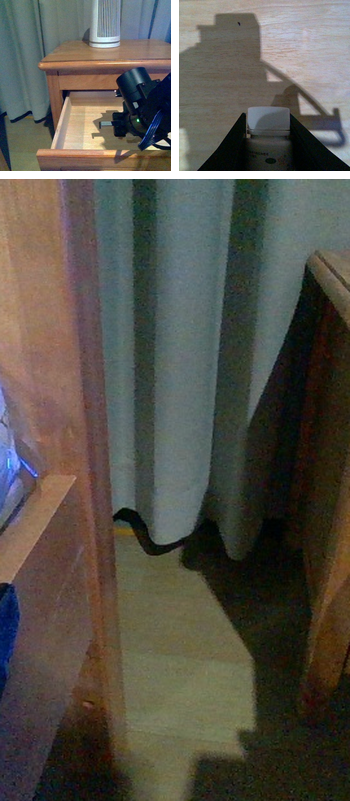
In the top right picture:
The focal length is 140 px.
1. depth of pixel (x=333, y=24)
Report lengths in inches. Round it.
6
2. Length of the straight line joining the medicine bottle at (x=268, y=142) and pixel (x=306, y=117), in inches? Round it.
3
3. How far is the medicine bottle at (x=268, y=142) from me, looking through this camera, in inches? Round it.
3
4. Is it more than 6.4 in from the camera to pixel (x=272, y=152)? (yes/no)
no
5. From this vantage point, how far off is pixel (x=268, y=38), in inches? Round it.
6
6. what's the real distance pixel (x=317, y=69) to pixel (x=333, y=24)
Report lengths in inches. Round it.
2
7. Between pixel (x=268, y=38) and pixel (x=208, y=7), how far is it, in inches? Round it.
3
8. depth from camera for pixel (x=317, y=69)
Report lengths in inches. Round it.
6
